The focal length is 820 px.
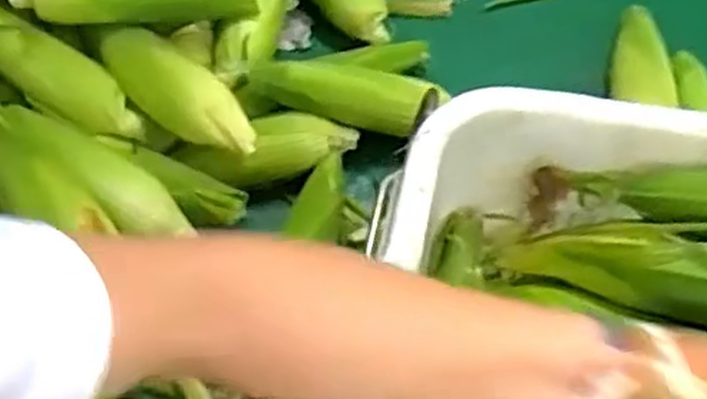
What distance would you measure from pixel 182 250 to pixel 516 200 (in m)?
0.35

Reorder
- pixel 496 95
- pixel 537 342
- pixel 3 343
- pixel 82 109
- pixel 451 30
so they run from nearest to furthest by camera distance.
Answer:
1. pixel 3 343
2. pixel 537 342
3. pixel 496 95
4. pixel 82 109
5. pixel 451 30

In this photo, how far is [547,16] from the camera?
1.02 meters

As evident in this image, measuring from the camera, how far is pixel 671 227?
22.66 inches

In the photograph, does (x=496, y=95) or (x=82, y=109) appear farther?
(x=82, y=109)

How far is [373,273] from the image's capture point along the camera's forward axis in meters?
0.39

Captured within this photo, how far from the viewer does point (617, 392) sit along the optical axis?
1.354 ft

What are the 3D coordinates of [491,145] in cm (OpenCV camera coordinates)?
(9.6, -3.8, 59.0)

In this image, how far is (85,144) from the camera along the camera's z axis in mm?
755

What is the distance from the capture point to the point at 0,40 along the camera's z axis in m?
0.74

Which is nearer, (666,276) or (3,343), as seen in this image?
(3,343)

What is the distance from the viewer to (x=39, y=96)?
0.77m

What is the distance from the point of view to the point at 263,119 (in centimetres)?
82.1

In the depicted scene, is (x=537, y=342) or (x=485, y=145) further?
(x=485, y=145)

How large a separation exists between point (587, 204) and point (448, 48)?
16.90 inches

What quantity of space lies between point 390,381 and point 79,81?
1.712 feet

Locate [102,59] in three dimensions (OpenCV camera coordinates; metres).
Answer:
(-0.245, -0.137, 0.784)

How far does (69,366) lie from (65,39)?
0.59 metres

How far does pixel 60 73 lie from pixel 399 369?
20.84 inches

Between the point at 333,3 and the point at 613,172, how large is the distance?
43.6 centimetres

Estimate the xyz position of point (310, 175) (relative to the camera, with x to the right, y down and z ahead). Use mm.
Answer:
(-44, -24, 831)

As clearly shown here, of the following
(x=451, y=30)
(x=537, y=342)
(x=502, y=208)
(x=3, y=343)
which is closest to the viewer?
(x=3, y=343)

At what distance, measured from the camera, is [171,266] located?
344 millimetres
